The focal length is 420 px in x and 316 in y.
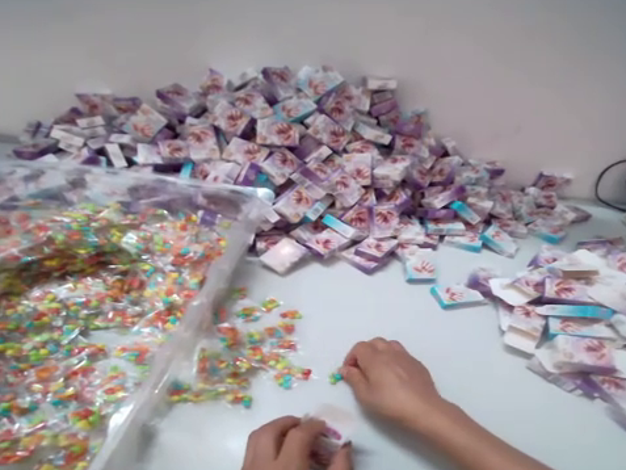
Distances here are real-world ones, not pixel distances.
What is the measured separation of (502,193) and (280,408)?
1.871 ft

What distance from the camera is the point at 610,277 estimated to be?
0.49 metres

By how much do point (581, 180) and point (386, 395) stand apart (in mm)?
702

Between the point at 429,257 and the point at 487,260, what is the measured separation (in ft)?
0.28

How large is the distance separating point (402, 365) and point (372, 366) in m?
0.03

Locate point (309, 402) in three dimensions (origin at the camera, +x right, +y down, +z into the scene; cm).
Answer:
(-0.4, 22.6, 39.7)

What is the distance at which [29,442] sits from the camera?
0.32m

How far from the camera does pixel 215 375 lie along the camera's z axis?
413mm

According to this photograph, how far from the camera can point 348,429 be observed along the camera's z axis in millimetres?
363

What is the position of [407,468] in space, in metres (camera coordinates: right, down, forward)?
(0.085, 0.276, 0.328)

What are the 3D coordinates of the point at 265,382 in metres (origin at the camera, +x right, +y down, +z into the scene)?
(-0.050, 0.204, 0.415)

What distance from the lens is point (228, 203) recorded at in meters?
0.62

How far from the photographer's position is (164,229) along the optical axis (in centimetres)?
52.0

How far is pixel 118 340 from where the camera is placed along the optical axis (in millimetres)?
454

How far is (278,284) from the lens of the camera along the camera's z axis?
0.55m

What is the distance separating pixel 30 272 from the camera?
491 mm
